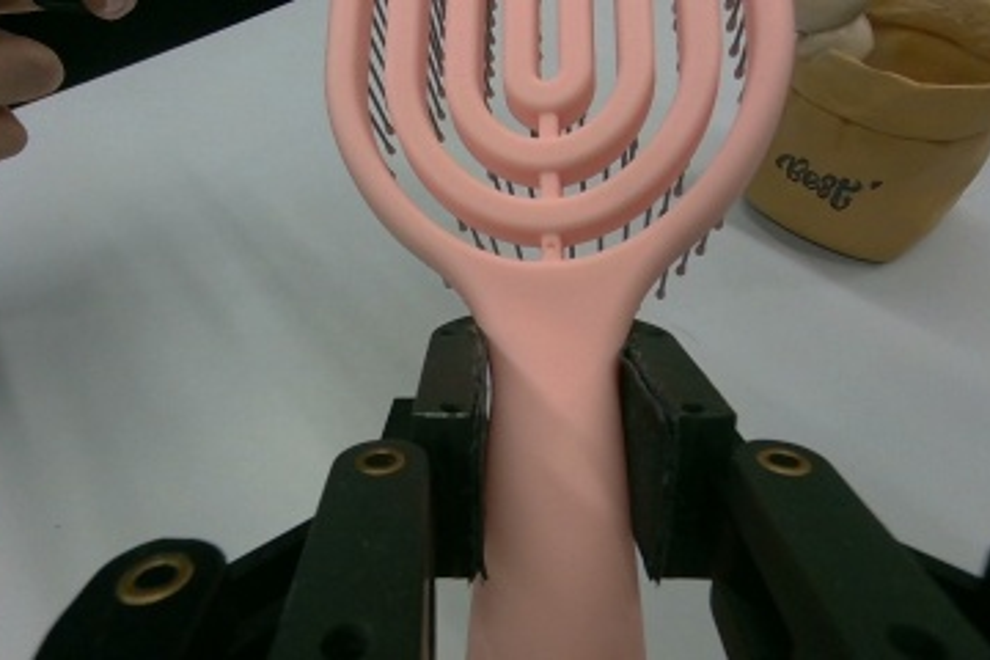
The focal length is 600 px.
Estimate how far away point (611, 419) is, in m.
0.077
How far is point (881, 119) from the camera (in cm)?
19.7
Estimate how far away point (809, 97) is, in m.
0.214
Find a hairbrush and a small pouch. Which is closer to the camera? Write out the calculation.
Hairbrush: pixel (466, 119), depth: about 8.3 cm
Small pouch: pixel (897, 116), depth: about 19.4 cm
Depths: 8.3 < 19.4
Closer to the camera: hairbrush
